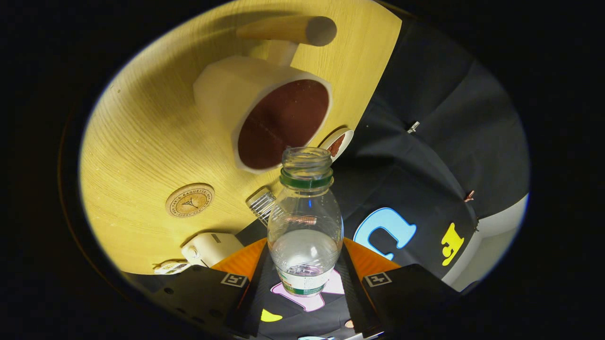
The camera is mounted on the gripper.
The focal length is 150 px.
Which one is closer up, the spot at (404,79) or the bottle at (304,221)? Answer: The nearer one is the bottle at (304,221).
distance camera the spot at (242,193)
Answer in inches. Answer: I'd estimate 13.4 inches.
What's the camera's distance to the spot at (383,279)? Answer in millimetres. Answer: Around 61 millimetres.
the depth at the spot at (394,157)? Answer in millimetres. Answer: The camera is 770 millimetres from the spot at (394,157).
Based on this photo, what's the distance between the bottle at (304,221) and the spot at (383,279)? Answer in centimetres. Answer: Straight line: 6.7 centimetres.
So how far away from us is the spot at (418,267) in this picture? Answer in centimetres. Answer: Its depth is about 6.1 centimetres.
